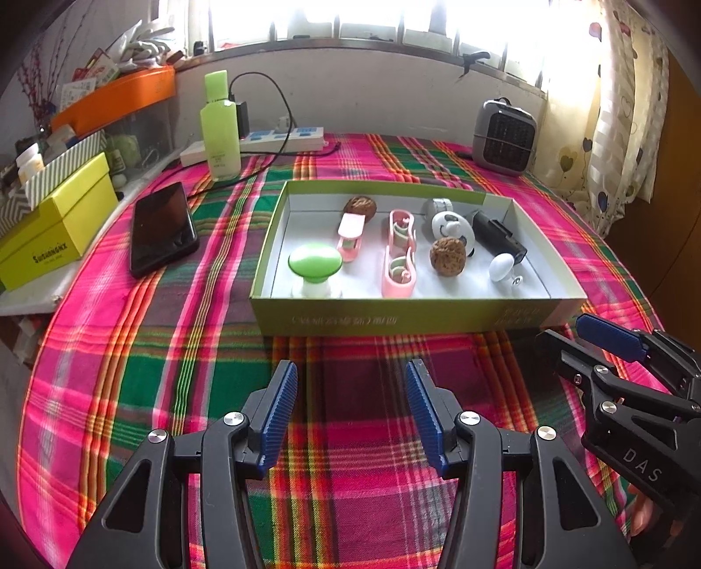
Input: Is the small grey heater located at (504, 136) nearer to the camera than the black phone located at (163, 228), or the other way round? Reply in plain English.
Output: The nearer one is the black phone.
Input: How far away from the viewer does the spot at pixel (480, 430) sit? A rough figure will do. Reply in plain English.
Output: It's about 0.07 metres away.
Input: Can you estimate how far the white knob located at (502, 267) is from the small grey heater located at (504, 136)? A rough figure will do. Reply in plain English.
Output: Just about 0.33 metres.
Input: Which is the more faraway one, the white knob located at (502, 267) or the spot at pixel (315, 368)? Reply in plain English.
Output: The white knob located at (502, 267) lies farther out.
